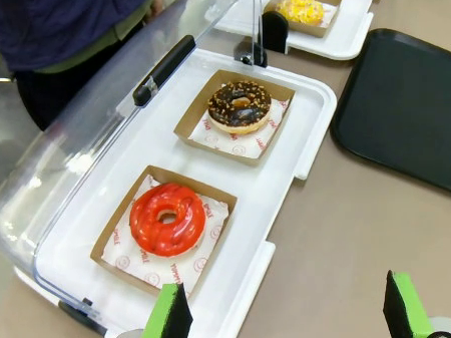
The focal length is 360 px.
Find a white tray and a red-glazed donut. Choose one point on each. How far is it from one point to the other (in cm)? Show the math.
White tray: at (223, 294), depth ≈ 39.6 cm
Red-glazed donut: at (161, 239), depth ≈ 39.9 cm
Offset in the image plane ≈ 9.4 cm
Depth offset = 39.9 − 39.6 = 0.3 cm
Total distance = √(offset in the image plane² + depth offset²) = √(9.4² + 0.3²) = 9.4 cm
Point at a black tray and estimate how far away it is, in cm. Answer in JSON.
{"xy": [411, 115], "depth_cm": 55.6}
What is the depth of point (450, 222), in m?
0.45
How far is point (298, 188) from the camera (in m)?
0.48
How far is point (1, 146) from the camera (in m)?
1.62
